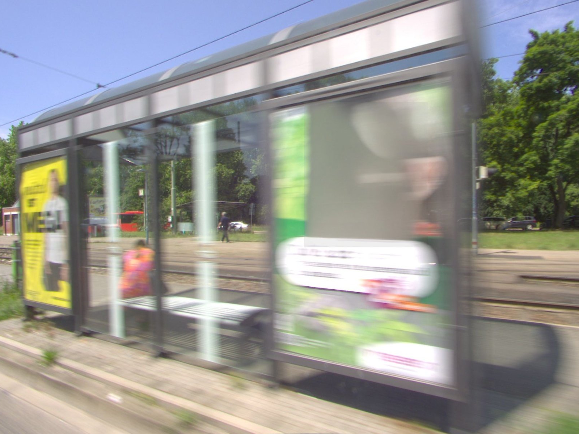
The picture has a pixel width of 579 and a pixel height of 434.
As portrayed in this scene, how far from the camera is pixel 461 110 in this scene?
6.33 feet

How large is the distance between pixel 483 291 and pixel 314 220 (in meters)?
5.83

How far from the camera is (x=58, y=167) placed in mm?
4379

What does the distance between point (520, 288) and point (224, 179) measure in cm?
5700

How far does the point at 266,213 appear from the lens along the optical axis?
8.79ft

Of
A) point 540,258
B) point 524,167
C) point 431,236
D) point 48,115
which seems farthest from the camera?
point 524,167

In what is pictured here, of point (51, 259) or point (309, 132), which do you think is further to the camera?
point (51, 259)

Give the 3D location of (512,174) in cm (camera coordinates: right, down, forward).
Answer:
(1640, -296, 2522)

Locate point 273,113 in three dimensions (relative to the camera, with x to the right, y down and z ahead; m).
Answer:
(-0.11, -0.72, 2.60)

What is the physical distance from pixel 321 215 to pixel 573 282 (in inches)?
328

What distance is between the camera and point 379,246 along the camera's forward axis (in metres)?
2.22

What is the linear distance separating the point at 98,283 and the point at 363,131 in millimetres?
7426

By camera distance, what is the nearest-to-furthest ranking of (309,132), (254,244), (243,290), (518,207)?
(309,132), (243,290), (254,244), (518,207)

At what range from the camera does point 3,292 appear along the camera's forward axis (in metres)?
6.61

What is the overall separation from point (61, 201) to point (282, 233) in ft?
10.4

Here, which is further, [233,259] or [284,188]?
[233,259]

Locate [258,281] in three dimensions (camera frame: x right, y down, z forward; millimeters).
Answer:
(-758, 1566, 8920)

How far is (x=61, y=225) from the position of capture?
4.40 m

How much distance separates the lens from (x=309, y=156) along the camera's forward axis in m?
2.49

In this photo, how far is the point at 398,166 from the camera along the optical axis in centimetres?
216

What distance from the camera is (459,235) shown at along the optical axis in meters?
1.96

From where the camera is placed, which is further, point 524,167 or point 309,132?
point 524,167

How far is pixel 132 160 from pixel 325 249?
504 cm
